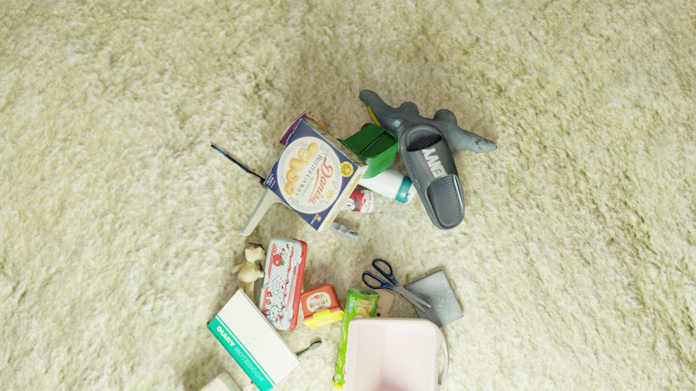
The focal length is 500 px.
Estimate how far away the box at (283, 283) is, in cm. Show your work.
Opposite edges: (288, 238), (275, 328)
Real size across the line of sight ≈ 20.3 cm
Apparent size = √((288 − 275)² + (328 − 238)²) = 91 px
Distance from the camera = focal length × real size / apparent size = 500 × 20.3 / 91 = 111.5 cm
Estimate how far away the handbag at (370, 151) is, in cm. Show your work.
Opposite edges: (362, 126), (389, 167)
Real size across the line of sight ≈ 11.1 cm
Apparent size = √((389 − 362)² + (167 − 126)²) = 49 px
Distance from the camera = focal length × real size / apparent size = 500 × 11.1 / 49 = 113.3 cm
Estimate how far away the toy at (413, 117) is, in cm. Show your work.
Opposite edges: (367, 109), (496, 143)
Real size across the line of sight ≈ 31.7 cm
Apparent size = √((496 − 367)² + (143 − 109)²) = 133 px
Distance from the camera = focal length × real size / apparent size = 500 × 31.7 / 133 = 119.2 cm
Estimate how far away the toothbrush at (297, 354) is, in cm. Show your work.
Opposite edges: (251, 380), (321, 341)
Real size across the line of sight ≈ 18.5 cm
Apparent size = √((321 − 251)² + (380 − 341)²) = 80 px
Distance from the camera = focal length × real size / apparent size = 500 × 18.5 / 80 = 115.6 cm
